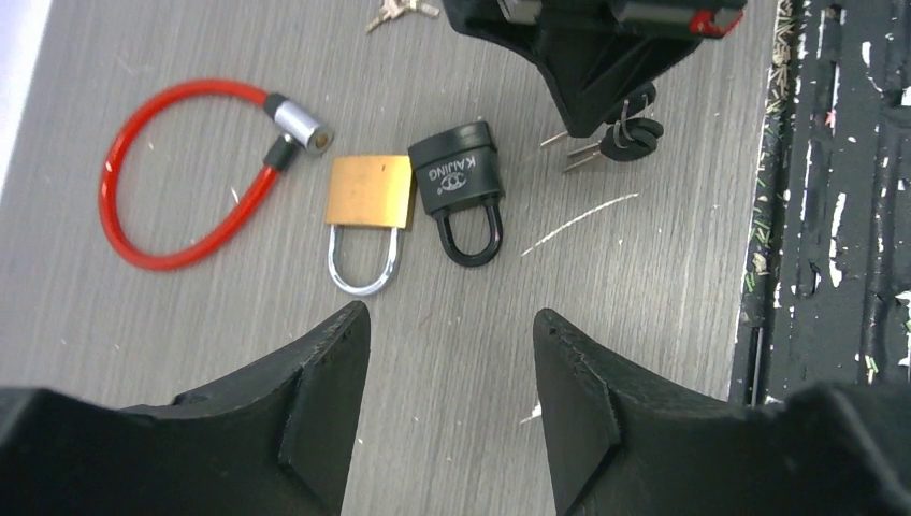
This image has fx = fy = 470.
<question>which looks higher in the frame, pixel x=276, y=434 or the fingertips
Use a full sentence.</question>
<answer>In the frame, the fingertips appear higher than pixel x=276, y=434.</answer>
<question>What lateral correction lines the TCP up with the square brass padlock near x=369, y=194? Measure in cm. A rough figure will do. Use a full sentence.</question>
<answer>The lateral offset of the square brass padlock near x=369, y=194 from the gripper fingertips is 6 cm left.</answer>
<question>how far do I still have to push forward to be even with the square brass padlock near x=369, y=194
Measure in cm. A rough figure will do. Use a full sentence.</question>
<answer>The approach-axis offset between the TCP and the square brass padlock near x=369, y=194 is 16 cm.</answer>
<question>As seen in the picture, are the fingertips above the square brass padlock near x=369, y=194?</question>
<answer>No.</answer>
